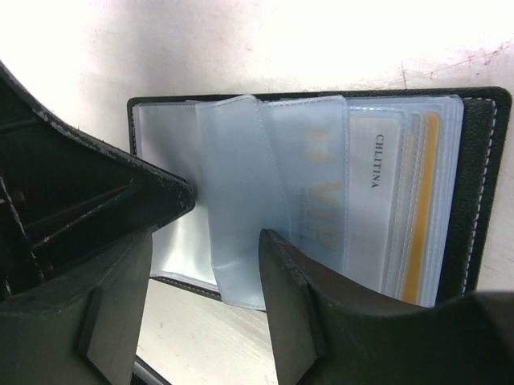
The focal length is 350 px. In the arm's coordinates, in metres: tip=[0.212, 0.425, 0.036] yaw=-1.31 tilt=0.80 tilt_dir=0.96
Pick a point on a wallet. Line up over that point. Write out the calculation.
Wallet: pixel (177, 151)
Spot straight below the gripper: (228, 220)
Error right in the image ≈ -0.033 m
Error up in the image ≈ 0.029 m
Image right, in the arm's axes = (cos(yaw), sin(yaw)) = (cos(-1.31), sin(-1.31)) = (0.258, -0.966)
Image up, in the arm's axes = (-sin(yaw), cos(yaw)) = (0.966, 0.258)
Move = error right * image right + error up * image up = -0.033 * (0.258, -0.966) + 0.029 * (0.966, 0.258) = (0.019, 0.039) m
New position = tip + move = (0.212, 0.425) + (0.019, 0.039) = (0.231, 0.464) m
Distance to move = sqrt(0.019^2 + 0.039^2) = 0.043 m
Already lined up (within 0.02 m)? 0.043 >= 0.02, so no
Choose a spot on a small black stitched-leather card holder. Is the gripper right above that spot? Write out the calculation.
Small black stitched-leather card holder: pixel (187, 128)
Spot straight below the gripper: (228, 220)
Error right in the image ≈ -0.025 m
Error up in the image ≈ 0.041 m
Image right, in the arm's axes = (cos(yaw), sin(yaw)) = (cos(-1.31), sin(-1.31)) = (0.258, -0.966)
Image up, in the arm's axes = (-sin(yaw), cos(yaw)) = (0.966, 0.258)
Move = error right * image right + error up * image up = -0.025 * (0.258, -0.966) + 0.041 * (0.966, 0.258) = (0.033, 0.035) m
New position = tip + move = (0.212, 0.425) + (0.033, 0.035) = (0.245, 0.460) m
Distance to move = sqrt(0.033^2 + 0.035^2) = 0.048 m
Lined up (within 0.02 m)? 0.048 >= 0.02, so no
